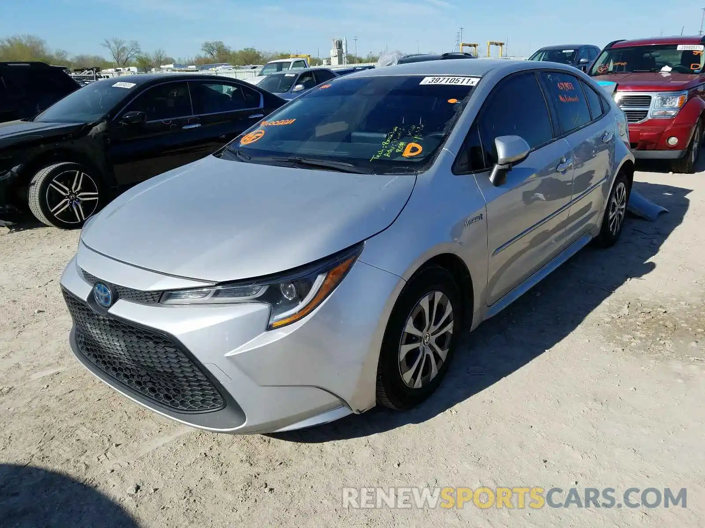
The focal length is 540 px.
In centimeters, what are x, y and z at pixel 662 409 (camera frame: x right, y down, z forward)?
(156, 73, 269)

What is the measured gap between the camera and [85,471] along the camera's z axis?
2387 millimetres

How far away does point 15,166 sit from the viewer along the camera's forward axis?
18.2 ft

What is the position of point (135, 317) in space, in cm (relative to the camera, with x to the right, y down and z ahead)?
(-86, 22, 214)

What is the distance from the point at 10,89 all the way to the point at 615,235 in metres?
8.33

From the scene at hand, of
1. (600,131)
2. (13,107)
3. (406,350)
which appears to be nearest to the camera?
(406,350)

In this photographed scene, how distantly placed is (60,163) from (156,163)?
38.7 inches

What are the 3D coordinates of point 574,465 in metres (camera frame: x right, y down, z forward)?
(0.97, 0.88, 2.33)

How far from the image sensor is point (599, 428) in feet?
8.39

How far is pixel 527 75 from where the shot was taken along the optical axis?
3.61m

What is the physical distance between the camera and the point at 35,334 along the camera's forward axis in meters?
3.60

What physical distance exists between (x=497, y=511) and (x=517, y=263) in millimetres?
1561

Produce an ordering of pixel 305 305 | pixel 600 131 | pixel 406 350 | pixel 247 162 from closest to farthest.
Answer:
1. pixel 305 305
2. pixel 406 350
3. pixel 247 162
4. pixel 600 131

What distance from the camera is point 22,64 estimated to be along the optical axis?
8.15 metres

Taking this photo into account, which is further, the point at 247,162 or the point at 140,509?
the point at 247,162

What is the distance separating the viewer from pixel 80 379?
3076 millimetres

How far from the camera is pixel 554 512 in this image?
2113 millimetres

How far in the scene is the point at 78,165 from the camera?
5.81 meters

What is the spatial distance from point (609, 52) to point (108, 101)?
788 cm

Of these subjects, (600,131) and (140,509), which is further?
(600,131)

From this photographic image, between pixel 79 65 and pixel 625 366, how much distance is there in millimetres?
78337

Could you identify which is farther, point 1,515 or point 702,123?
point 702,123

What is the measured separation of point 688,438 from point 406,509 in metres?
1.39
